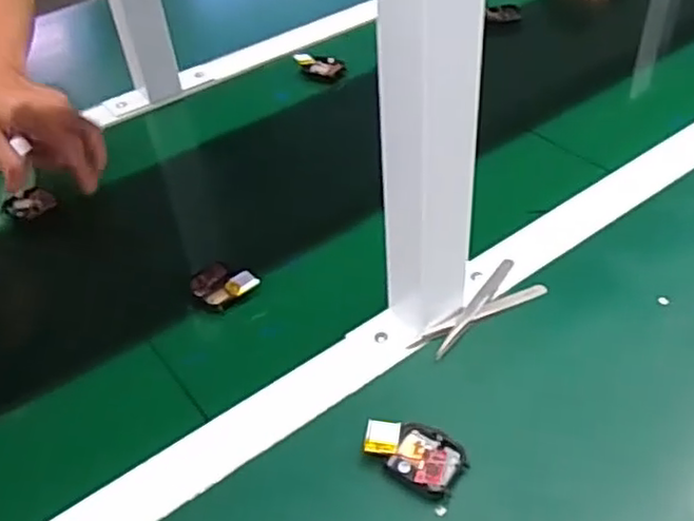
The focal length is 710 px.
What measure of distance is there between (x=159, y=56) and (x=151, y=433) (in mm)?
432

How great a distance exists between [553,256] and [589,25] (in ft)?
4.672

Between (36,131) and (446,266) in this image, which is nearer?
(446,266)

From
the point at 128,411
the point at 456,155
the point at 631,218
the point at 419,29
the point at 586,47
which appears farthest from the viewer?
the point at 586,47

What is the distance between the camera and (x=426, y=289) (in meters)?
0.470

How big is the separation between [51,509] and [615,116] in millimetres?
616

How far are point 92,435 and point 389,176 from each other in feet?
0.792

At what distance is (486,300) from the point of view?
1.681 feet

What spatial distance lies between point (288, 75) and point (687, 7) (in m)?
1.866

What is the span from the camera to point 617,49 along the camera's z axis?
1790mm

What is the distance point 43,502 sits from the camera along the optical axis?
1.352 ft

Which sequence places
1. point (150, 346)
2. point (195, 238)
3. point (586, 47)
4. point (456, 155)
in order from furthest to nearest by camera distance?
1. point (586, 47)
2. point (195, 238)
3. point (150, 346)
4. point (456, 155)

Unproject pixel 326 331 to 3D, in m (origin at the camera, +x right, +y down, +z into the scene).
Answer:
(-0.016, 0.057, 0.564)

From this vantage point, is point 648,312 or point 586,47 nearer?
point 648,312

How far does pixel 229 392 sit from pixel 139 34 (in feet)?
1.306

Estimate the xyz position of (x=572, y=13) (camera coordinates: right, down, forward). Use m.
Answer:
(0.556, -0.610, 1.750)

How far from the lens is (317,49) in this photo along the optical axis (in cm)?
78.5

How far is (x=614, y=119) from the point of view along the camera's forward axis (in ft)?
2.369

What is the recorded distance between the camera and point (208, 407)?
0.475 m

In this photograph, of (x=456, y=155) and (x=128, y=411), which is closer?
(x=456, y=155)

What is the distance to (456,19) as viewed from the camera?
353mm

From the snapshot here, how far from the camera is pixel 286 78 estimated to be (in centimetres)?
78.4

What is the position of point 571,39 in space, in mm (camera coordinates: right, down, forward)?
(564, -556, 1785)
